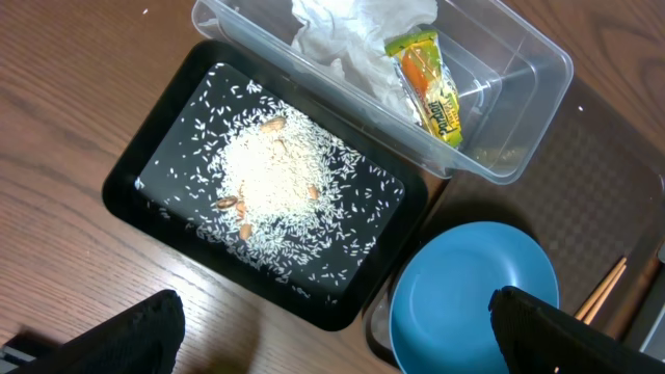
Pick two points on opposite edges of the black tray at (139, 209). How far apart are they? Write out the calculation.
Actual span ≈ 30.0 cm
Opposite edges: (149, 114), (396, 259)
Apparent span = √((396 − 149)² + (259 − 114)²) = 286 px
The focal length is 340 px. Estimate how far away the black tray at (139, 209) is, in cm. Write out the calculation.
Depth = focal length × actual span / apparent span = 340 × 30.0 / 286 = 35.7 cm
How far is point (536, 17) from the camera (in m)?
0.40
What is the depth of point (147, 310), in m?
0.08
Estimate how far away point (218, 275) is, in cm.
35.8
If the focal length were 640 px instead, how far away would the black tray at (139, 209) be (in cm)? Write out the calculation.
Depth = focal length × actual span / apparent span = 640 × 30.0 / 286 = 67.1 cm
